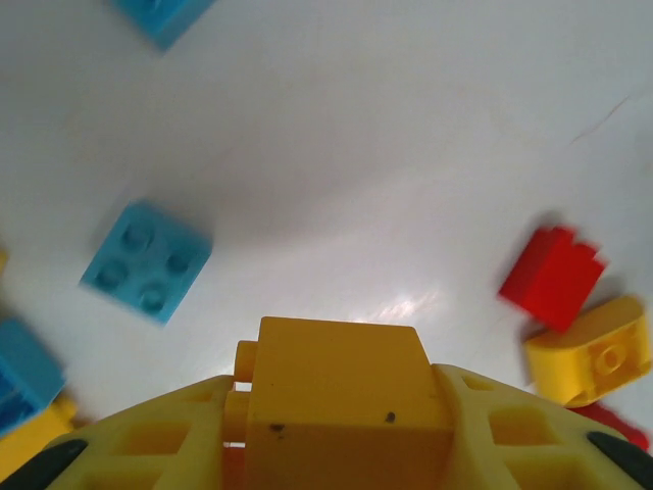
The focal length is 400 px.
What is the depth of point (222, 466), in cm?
5.7
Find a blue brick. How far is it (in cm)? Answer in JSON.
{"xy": [161, 19], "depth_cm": 12.2}
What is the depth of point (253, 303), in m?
0.17
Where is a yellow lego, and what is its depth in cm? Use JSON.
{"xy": [602, 354], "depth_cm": 18.5}
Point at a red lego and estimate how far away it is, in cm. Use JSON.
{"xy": [552, 280], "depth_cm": 17.7}
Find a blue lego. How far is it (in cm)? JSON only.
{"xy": [150, 257], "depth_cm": 13.5}
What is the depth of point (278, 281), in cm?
16.7
